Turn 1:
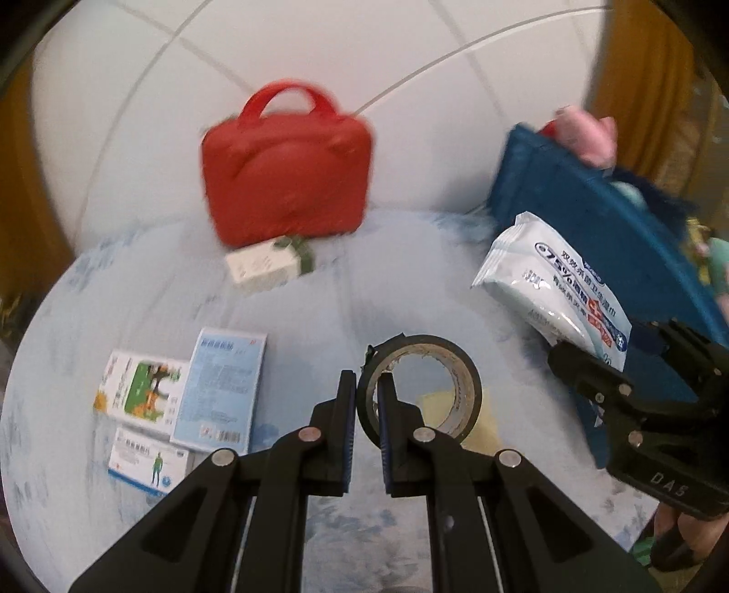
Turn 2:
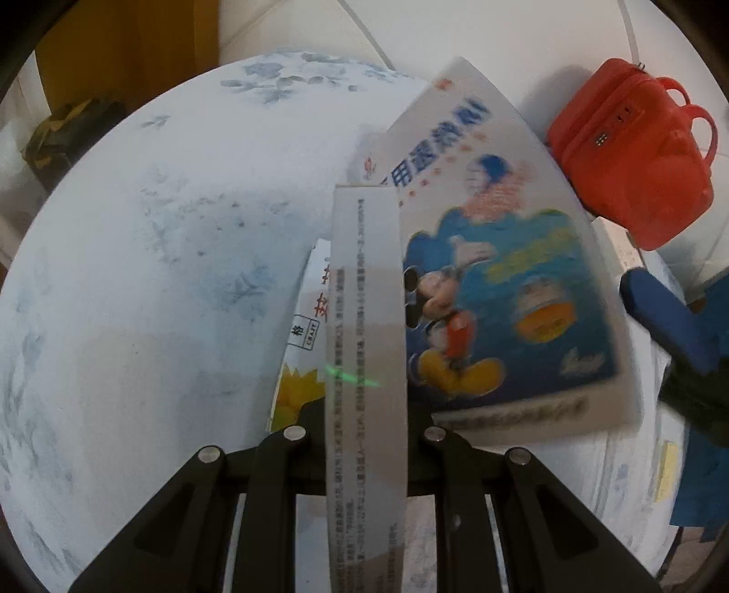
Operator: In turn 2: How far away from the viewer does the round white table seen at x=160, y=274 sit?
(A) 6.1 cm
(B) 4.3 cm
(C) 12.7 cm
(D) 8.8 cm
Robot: C
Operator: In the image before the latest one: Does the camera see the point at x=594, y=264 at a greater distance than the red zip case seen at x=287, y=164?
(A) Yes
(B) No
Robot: B
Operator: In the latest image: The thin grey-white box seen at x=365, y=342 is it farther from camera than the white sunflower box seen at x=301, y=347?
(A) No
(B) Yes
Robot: A
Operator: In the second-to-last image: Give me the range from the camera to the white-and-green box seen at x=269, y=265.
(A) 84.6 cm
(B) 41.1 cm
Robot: B
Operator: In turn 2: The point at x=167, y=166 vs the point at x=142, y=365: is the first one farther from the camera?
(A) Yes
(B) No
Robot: A
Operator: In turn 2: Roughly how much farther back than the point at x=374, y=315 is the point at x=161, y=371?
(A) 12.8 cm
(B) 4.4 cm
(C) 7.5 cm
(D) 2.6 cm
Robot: B
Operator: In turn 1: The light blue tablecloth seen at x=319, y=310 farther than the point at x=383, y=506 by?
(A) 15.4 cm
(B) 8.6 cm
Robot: A
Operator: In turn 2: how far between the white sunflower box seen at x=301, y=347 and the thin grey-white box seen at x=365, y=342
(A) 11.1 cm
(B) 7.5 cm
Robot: B
